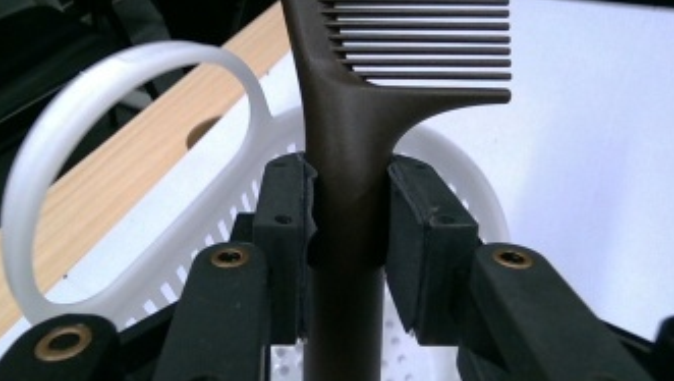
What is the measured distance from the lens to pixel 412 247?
0.085 m

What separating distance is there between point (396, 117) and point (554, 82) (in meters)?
0.264

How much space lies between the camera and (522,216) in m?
0.236

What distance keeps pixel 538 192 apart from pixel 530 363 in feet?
0.692

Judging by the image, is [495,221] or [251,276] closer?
[251,276]

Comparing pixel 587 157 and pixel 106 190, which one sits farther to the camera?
pixel 106 190

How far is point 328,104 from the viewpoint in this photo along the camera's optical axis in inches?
3.84

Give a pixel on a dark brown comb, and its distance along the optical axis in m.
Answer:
(347, 151), 0.098 m

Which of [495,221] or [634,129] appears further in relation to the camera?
[634,129]

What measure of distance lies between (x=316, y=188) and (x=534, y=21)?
35.0cm

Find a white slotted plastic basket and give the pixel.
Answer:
[453, 166]

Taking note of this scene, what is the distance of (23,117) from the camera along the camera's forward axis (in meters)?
0.789

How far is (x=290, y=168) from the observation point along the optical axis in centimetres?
10.1

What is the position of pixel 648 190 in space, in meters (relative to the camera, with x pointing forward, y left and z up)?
(0.243, -0.166, 0.000)

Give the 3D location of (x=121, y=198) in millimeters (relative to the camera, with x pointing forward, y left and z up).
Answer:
(298, 149, -6)

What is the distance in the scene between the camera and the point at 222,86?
0.387 metres

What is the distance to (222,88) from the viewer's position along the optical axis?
383 millimetres

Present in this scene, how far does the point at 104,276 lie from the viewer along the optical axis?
0.230m
